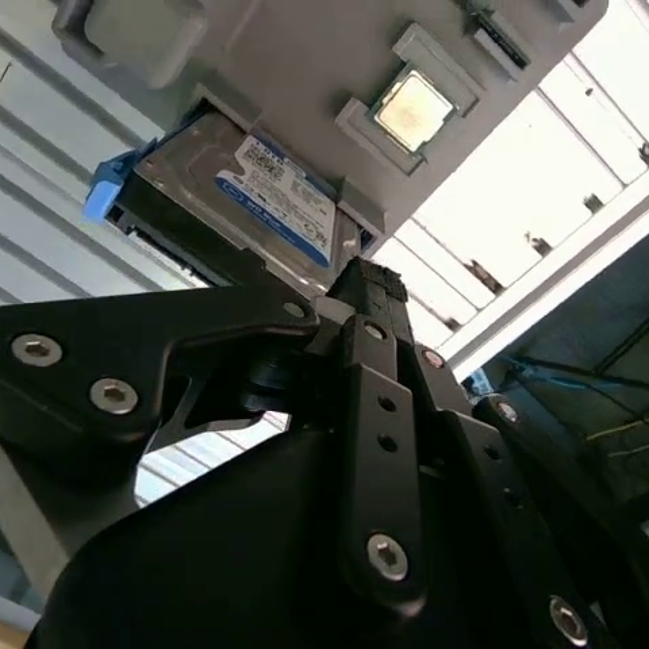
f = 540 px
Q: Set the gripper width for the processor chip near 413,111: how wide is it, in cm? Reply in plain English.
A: 3.3cm wide.
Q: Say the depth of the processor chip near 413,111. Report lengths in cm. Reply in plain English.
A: Its depth is about 29.0cm.
